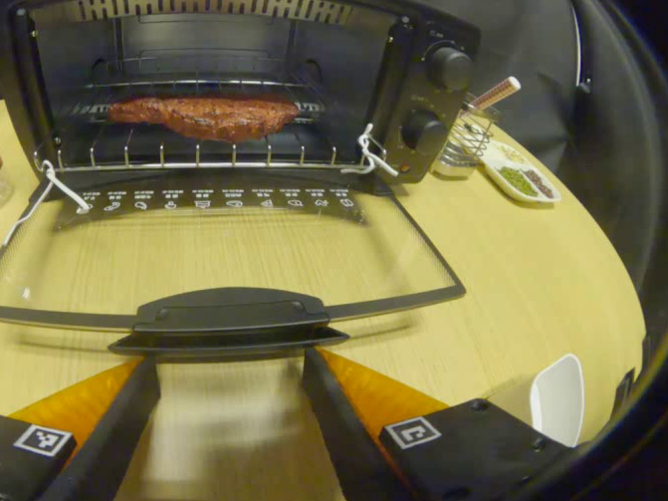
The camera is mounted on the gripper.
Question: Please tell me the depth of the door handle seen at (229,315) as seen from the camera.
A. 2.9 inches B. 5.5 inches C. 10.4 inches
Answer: B

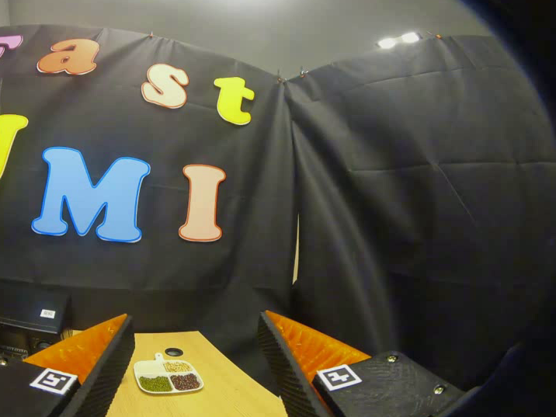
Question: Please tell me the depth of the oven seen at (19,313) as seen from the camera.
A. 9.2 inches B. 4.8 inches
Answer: A

